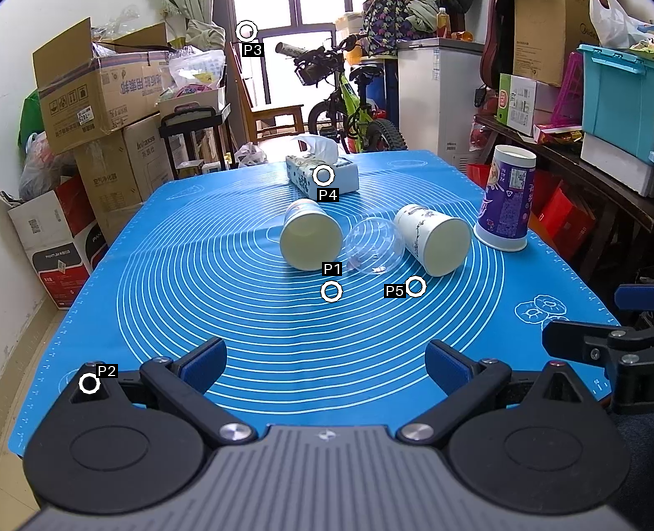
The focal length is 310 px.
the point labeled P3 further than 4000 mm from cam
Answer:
no
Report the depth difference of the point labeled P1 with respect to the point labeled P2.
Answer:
253 mm
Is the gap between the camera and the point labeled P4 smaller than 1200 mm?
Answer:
yes
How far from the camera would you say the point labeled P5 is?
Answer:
319 mm
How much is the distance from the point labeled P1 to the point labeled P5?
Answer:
89 mm
